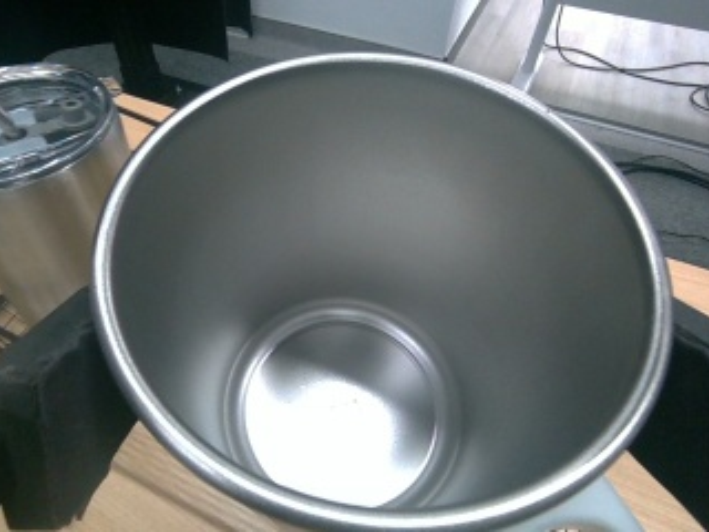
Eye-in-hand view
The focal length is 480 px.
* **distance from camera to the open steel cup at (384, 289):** 12.3 cm
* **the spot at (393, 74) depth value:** 9.1 cm
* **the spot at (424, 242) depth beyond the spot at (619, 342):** 3.3 cm
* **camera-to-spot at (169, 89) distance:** 161.1 cm
